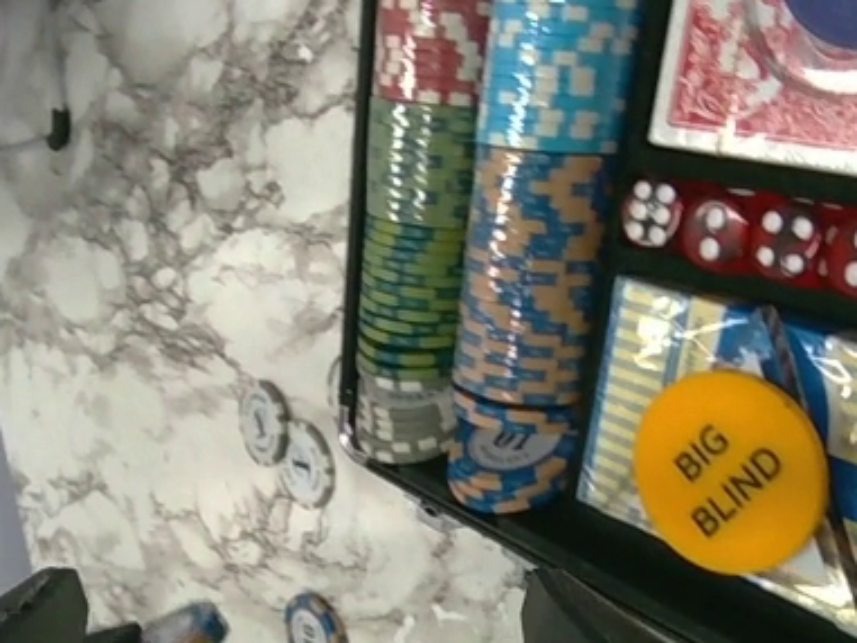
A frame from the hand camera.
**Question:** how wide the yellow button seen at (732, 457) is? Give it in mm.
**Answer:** 47 mm

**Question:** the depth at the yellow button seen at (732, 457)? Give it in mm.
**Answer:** Estimated at 224 mm.

